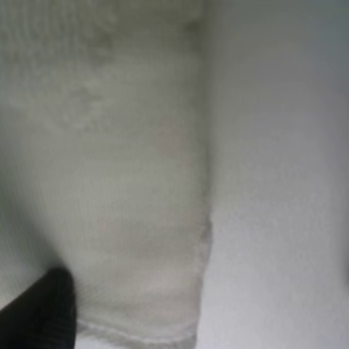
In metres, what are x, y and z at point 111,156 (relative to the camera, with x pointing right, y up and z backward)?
(-0.015, 0.004, -0.104)

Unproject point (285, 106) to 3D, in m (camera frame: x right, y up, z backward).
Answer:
(0.024, 0.015, -0.096)

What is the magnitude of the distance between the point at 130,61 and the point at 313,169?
49mm

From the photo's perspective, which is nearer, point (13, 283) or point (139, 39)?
point (139, 39)

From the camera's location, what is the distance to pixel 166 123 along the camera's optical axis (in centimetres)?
9.9

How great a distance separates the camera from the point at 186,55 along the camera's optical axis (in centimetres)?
9.1

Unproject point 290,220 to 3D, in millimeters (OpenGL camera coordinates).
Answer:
(29, -12, -111)

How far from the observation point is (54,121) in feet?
0.328

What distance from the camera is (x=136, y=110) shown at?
9.8cm

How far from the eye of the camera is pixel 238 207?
0.109 metres

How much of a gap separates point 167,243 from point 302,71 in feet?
0.177

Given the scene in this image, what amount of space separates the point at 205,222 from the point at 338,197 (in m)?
0.033

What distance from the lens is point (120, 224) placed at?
0.370ft

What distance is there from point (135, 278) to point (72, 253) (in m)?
0.018

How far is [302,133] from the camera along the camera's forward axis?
9.9 cm

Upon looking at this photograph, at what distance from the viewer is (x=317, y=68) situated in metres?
0.092

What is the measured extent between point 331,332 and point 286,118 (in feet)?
0.227

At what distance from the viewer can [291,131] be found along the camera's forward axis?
9.9 cm

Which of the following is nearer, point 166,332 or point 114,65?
point 114,65

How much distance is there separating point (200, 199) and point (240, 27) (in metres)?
0.041

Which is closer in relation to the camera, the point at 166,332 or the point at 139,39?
the point at 139,39
